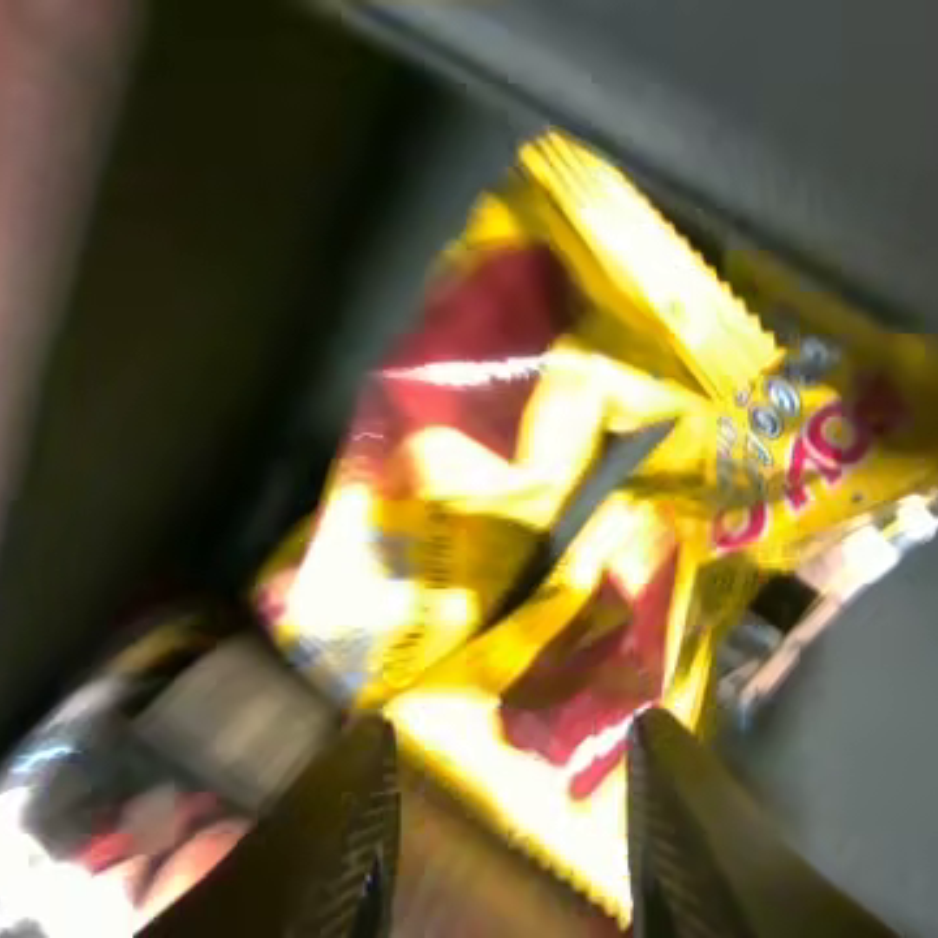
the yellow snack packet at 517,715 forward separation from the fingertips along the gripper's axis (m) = 0.031
